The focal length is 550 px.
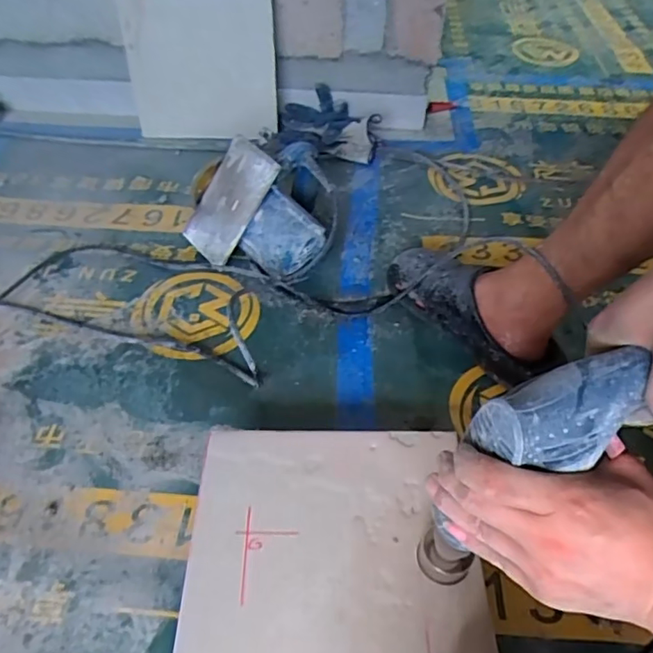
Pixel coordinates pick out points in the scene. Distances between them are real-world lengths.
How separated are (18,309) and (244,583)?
18.95 inches

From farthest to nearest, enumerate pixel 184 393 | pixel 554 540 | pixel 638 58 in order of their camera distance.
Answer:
pixel 638 58
pixel 184 393
pixel 554 540

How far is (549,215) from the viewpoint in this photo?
0.90 meters

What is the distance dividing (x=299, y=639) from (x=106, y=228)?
65.5 cm

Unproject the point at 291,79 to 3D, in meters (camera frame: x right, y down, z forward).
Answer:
(-0.064, -0.451, 1.005)

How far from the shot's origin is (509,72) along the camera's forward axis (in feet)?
4.14

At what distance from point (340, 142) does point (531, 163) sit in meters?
0.35

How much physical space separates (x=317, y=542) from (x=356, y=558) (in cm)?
3.6

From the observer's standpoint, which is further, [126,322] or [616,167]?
[126,322]

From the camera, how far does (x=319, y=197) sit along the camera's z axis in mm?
850

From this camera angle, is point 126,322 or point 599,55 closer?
point 126,322

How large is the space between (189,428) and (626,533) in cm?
45.2

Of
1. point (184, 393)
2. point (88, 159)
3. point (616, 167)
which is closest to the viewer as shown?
point (616, 167)

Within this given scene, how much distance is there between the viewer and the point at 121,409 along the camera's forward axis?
2.083ft

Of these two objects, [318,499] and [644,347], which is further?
[318,499]

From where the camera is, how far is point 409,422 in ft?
2.05

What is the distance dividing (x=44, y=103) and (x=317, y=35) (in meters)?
0.53

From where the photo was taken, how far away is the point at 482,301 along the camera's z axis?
25.30 inches

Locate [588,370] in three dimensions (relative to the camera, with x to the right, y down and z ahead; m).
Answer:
(0.147, 0.025, 0.309)

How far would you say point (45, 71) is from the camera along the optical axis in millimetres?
1005

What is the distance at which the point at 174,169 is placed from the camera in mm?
999

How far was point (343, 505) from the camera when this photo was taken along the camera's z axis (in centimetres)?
50.9

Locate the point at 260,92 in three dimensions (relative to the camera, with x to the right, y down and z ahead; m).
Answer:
(-0.121, -0.432, 1.013)
